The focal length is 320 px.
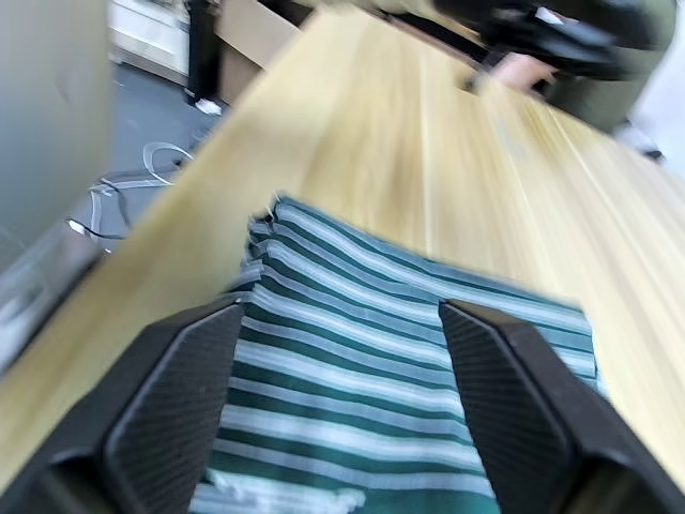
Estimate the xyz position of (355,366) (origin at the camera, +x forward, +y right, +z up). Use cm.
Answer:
(19.9, 0.8, -5.6)

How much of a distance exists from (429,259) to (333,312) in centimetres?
11.9

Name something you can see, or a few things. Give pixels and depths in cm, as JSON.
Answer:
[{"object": "striped T-shirt", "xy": [364, 353], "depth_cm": 20.7}]

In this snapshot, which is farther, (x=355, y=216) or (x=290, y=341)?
(x=355, y=216)

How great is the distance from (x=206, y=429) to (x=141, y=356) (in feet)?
0.085

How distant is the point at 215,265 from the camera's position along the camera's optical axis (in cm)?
21.8

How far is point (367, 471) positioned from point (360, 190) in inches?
9.92

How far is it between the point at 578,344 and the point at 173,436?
343mm

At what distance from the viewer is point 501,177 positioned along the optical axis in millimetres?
463

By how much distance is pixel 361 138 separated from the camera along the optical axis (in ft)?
1.302

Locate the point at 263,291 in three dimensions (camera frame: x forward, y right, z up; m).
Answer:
(0.205, -0.050, -0.010)

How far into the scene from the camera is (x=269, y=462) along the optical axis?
0.509 ft

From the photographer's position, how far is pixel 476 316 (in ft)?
0.260

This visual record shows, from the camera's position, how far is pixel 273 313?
0.656ft

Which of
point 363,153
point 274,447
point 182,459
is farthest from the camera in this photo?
point 363,153

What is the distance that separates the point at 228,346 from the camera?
9.0 centimetres

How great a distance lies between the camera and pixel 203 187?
258 millimetres
